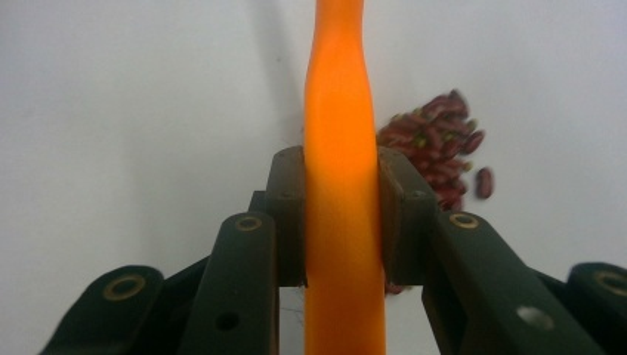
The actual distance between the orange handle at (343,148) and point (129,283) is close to 2.3 in.
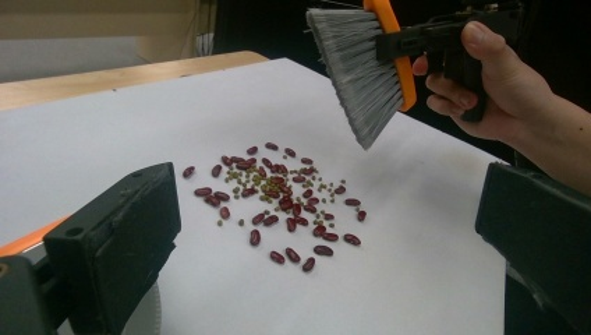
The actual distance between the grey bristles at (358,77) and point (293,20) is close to 36.9 in.
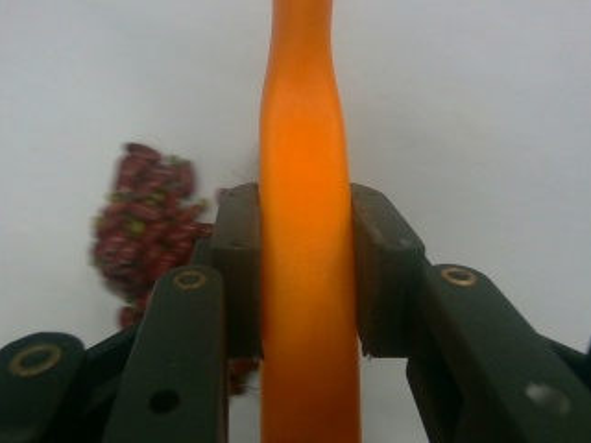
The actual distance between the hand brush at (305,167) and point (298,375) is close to 1.6 in.
